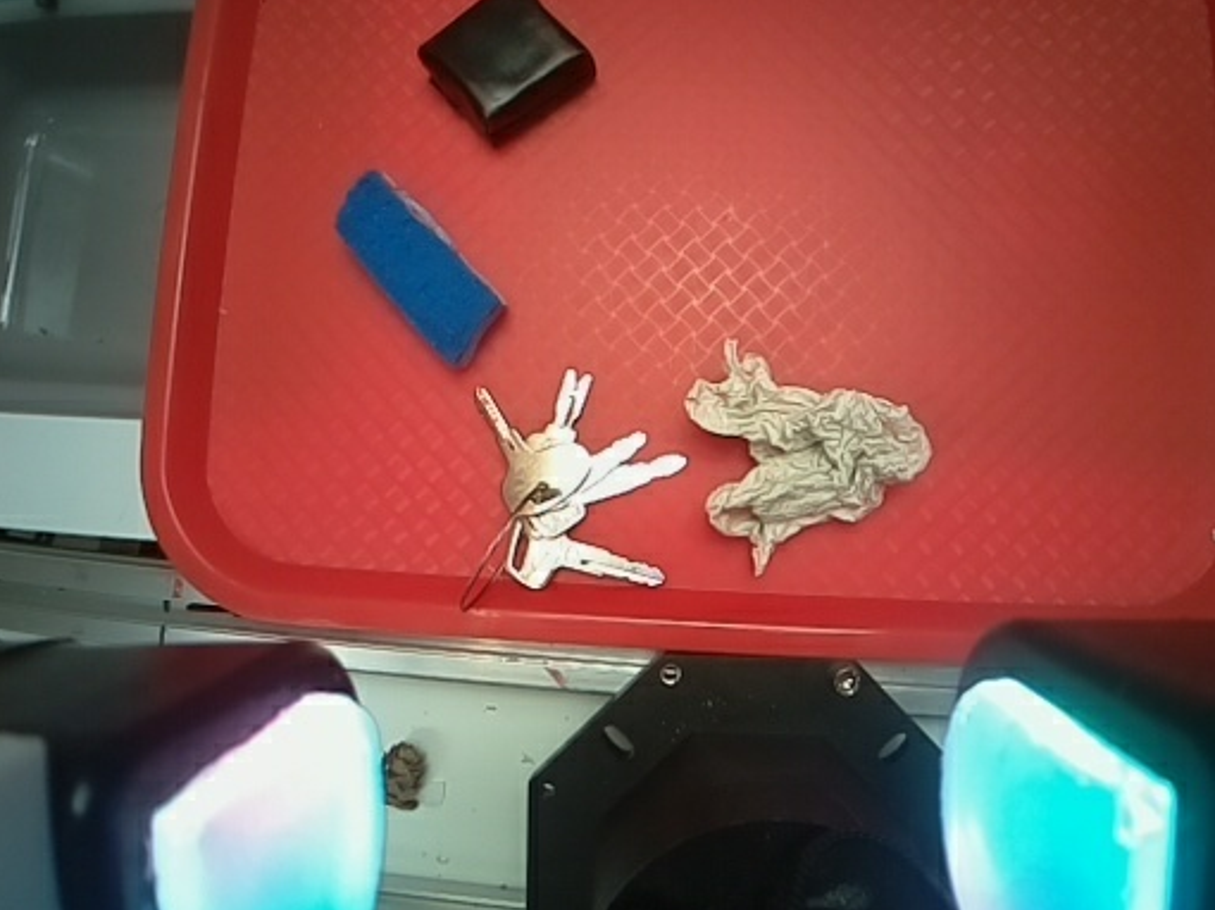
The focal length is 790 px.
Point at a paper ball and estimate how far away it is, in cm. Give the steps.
Position in the image: (811, 456)
Edge pixels: (727, 374), (859, 521)
Span in the image = sqrt((859 - 727)^2 + (521 - 374)^2) = 198 px
Physical span: about 6.8 cm
Depth = focal length * physical span / span in the image = 790 * 6.8 / 198 = 27.1 cm
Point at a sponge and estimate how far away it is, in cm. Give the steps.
Position in the image: (420, 265)
Edge pixels: (349, 191), (481, 341)
Span in the image = sqrt((481 - 349)^2 + (341 - 191)^2) = 200 px
Physical span: about 7.2 cm
Depth = focal length * physical span / span in the image = 790 * 7.2 / 200 = 28.4 cm
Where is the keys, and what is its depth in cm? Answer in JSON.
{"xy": [561, 491], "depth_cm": 27.6}
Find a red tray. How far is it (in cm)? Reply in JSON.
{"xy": [1054, 115], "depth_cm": 29.0}
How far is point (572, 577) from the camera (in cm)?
28.0
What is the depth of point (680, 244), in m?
0.288
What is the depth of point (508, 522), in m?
0.282
